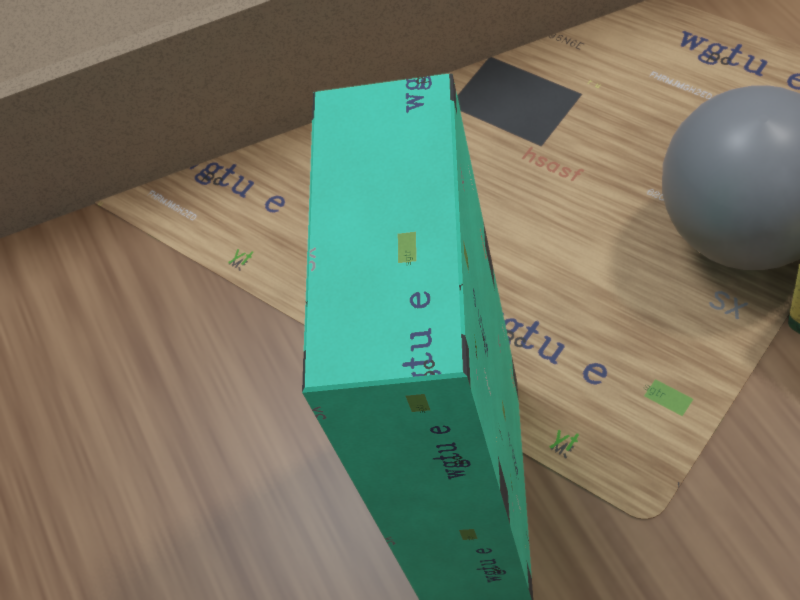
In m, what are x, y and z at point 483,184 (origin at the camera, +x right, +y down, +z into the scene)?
(0.035, -0.048, 0.479)

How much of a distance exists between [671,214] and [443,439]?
184mm

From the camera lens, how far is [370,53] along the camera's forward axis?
19.34 inches

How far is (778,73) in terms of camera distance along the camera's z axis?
48.1 cm

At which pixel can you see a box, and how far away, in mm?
(414,339), 248 mm

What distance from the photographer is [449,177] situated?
26.9cm

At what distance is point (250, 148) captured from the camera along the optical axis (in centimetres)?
51.3

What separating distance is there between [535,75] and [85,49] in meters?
0.225

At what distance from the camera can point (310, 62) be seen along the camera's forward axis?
0.485m

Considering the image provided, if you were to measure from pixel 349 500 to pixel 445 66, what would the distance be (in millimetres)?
205

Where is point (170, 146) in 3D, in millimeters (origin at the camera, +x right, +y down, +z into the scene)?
(-100, -67, 500)

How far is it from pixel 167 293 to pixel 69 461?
0.264 feet

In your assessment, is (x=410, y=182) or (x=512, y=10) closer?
(x=410, y=182)

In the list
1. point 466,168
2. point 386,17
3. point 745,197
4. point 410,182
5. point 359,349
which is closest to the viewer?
point 359,349

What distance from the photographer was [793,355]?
1.358 ft

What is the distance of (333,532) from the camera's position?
1.348 feet

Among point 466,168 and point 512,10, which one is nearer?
point 466,168

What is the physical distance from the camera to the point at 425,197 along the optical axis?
0.876ft
